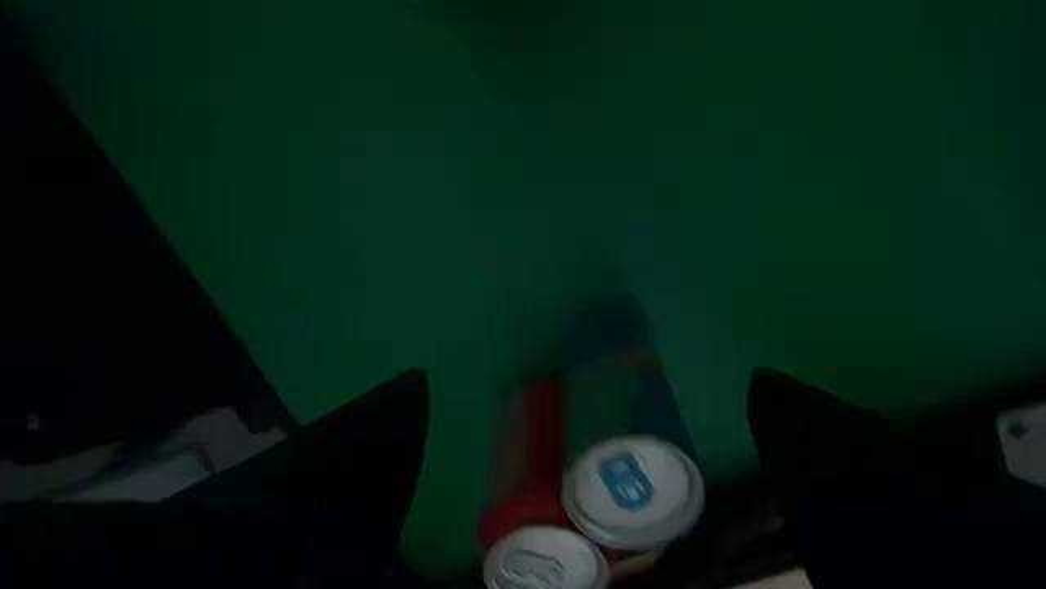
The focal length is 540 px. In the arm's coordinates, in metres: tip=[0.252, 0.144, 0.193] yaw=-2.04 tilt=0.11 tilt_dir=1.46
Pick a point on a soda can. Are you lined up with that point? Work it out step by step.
Soda can: at (543, 557)
Where the gripper would land: (583, 190)
Gap right in the image ≈ -0.011 m
Gap up in the image ≈ -0.129 m
Image right, in the arm's axes = (cos(yaw), sin(yaw)) = (cos(-2.04), sin(-2.04)) = (-0.452, -0.892)
Image up, in the arm's axes = (-sin(yaw), cos(yaw)) = (0.892, -0.452)
Move = gap right × image right + gap up × image up = -0.011 × (-0.452, -0.892) + (-0.129) × (0.892, -0.452) = (-0.110, 0.068) m
Goal = tip + move = (0.252, 0.144) + (-0.110, 0.068) = (0.142, 0.212) m
Distance to move = √((-0.110)² + 0.068²) = 0.129 m
Lined up (within 0.02 m)? 0.129 ≥ 0.02, so no
